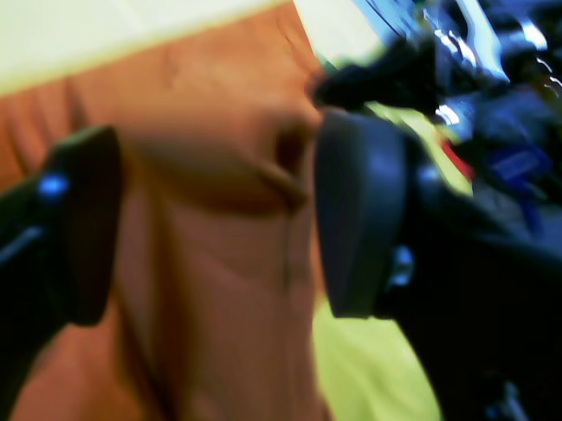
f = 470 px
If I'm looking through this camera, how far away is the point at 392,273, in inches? ~3.6 inches
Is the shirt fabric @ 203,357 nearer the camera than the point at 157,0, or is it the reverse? the shirt fabric @ 203,357
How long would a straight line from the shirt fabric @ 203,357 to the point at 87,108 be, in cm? ~11.9 centimetres
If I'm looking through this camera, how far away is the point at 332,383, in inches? ~9.7 inches
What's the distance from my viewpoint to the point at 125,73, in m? ~0.227 metres
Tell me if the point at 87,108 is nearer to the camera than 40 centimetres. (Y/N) Y
